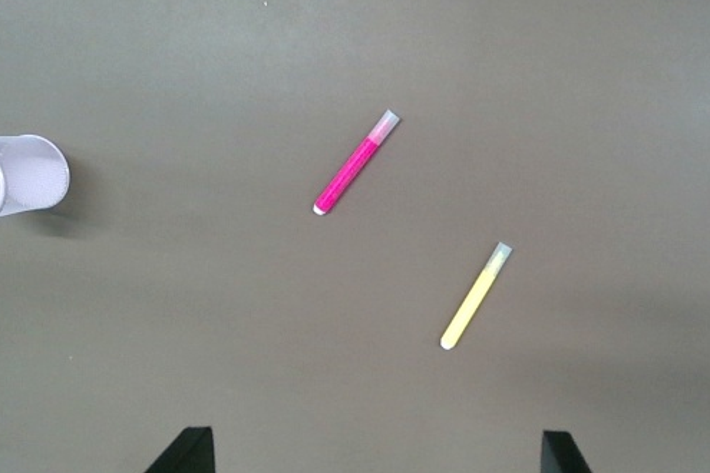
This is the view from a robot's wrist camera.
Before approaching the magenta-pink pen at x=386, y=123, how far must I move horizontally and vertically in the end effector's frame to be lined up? 0.021 meters to the left, 0.133 meters up.
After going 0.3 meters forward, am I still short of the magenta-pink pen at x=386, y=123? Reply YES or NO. YES.
